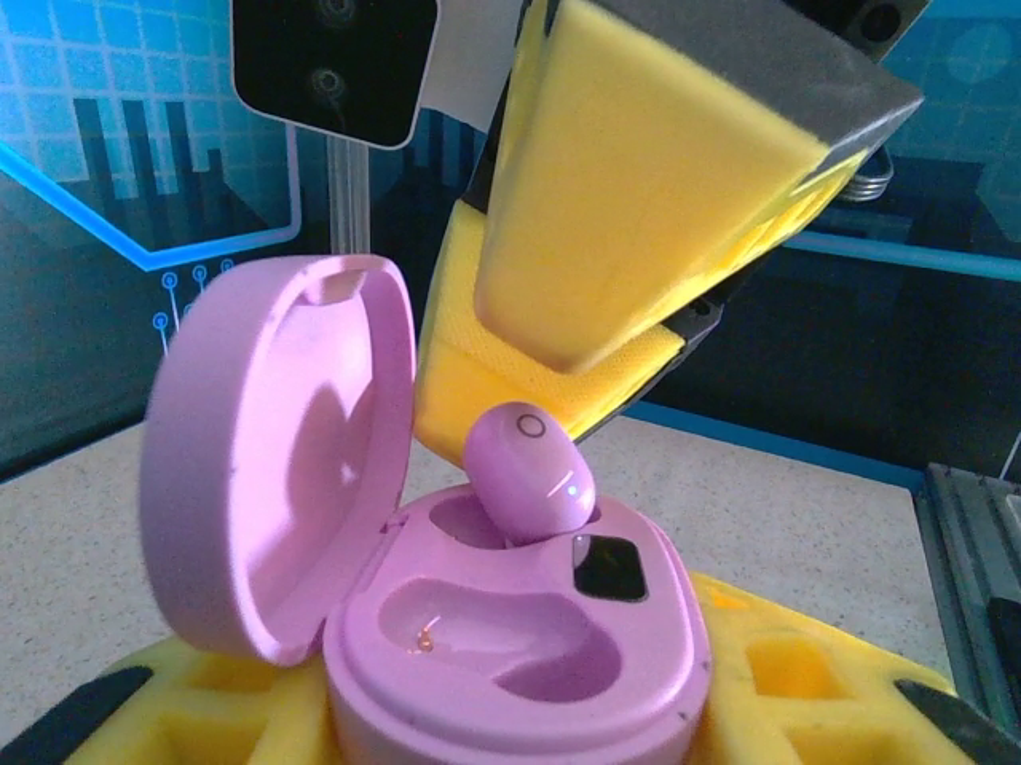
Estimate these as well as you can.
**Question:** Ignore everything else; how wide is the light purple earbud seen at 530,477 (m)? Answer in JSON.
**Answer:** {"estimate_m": 0.015}

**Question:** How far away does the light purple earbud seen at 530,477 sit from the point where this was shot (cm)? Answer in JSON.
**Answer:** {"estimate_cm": 8.1}

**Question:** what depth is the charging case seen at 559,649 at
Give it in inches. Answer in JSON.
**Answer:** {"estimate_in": 2.5}

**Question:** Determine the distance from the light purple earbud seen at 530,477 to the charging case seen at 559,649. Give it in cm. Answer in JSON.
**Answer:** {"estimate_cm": 2.3}

